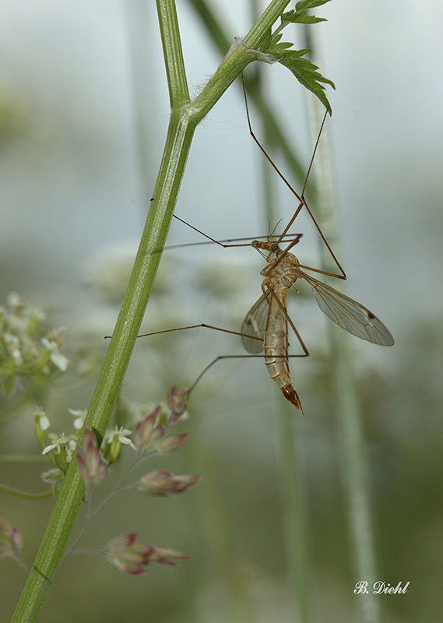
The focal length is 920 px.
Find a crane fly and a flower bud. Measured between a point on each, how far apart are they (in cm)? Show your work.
Crane fly: at (274, 297), depth ≈ 14.6 cm
Flower bud: at (167, 483), depth ≈ 10.0 cm
Gap in the image plane ≈ 2.5 cm
Depth gap = 14.6 - 10.0 = 4.6 cm
Distance = sqrt(gap in the image plane^2 + depth gap^2) = sqrt(2.5^2 + 4.6^2) = 5.2 cm
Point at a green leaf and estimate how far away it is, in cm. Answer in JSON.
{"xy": [307, 75], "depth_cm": 10.1}
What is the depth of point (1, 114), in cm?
17.6
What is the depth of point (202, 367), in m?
0.178
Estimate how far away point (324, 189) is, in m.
0.139
